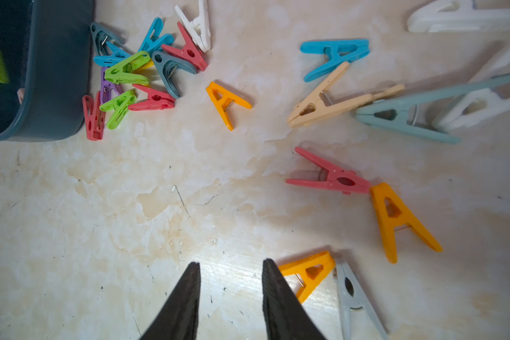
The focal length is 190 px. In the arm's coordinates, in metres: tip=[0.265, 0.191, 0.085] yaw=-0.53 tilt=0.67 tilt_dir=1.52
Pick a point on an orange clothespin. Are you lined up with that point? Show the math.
Orange clothespin: pixel (401, 216)
Spot straight below the gripper: (264, 239)
Gap right in the picture: about 0.096 m
Gap up in the picture: about 0.024 m
Picture right, in the arm's axes = (cos(yaw), sin(yaw)) = (cos(-0.53), sin(-0.53)) = (0.863, -0.506)
Picture up, in the arm's axes = (-sin(yaw), cos(yaw)) = (0.506, 0.863)
Move = gap right * picture right + gap up * picture up = 0.096 * (0.863, -0.506) + 0.024 * (0.506, 0.863) = (0.095, -0.028) m
New position = tip + move = (0.265, 0.191) + (0.095, -0.028) = (0.360, 0.163) m
Distance to move = sqrt(0.095^2 + (-0.028)^2) = 0.099 m
Lined up (within 0.02 m)? 0.099 >= 0.02, so no
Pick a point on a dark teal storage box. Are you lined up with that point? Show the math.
Dark teal storage box: pixel (40, 31)
Spot straight below the gripper: (264, 239)
Gap right in the picture: about -0.213 m
Gap up in the picture: about 0.188 m
Picture right, in the arm's axes = (cos(yaw), sin(yaw)) = (cos(-0.53), sin(-0.53)) = (0.863, -0.506)
Picture up, in the arm's axes = (-sin(yaw), cos(yaw)) = (0.506, 0.863)
Move = gap right * picture right + gap up * picture up = -0.213 * (0.863, -0.506) + 0.188 * (0.506, 0.863) = (-0.089, 0.270) m
New position = tip + move = (0.265, 0.191) + (-0.089, 0.270) = (0.176, 0.461) m
Distance to move = sqrt((-0.089)^2 + 0.270^2) = 0.284 m
Lined up (within 0.02 m)? 0.284 >= 0.02, so no
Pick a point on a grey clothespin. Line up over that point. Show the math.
Grey clothespin: pixel (352, 296)
Spot straight below the gripper: (264, 239)
Gap right in the picture: about 0.064 m
Gap up in the picture: about -0.032 m
Picture right, in the arm's axes = (cos(yaw), sin(yaw)) = (cos(-0.53), sin(-0.53)) = (0.863, -0.506)
Picture up, in the arm's axes = (-sin(yaw), cos(yaw)) = (0.506, 0.863)
Move = gap right * picture right + gap up * picture up = 0.064 * (0.863, -0.506) + (-0.032) * (0.506, 0.863) = (0.039, -0.060) m
New position = tip + move = (0.265, 0.191) + (0.039, -0.060) = (0.304, 0.131) m
Distance to move = sqrt(0.039^2 + (-0.060)^2) = 0.072 m
Already lined up (within 0.02 m)? 0.072 >= 0.02, so no
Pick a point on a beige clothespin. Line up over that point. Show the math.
Beige clothespin: pixel (310, 111)
Spot straight below the gripper: (264, 239)
Gap right in the picture: about 0.041 m
Gap up in the picture: about 0.103 m
Picture right, in the arm's axes = (cos(yaw), sin(yaw)) = (cos(-0.53), sin(-0.53)) = (0.863, -0.506)
Picture up, in the arm's axes = (-sin(yaw), cos(yaw)) = (0.506, 0.863)
Move = gap right * picture right + gap up * picture up = 0.041 * (0.863, -0.506) + 0.103 * (0.506, 0.863) = (0.088, 0.068) m
New position = tip + move = (0.265, 0.191) + (0.088, 0.068) = (0.353, 0.259) m
Distance to move = sqrt(0.088^2 + 0.068^2) = 0.111 m
Already lined up (within 0.02 m)? 0.111 >= 0.02, so no
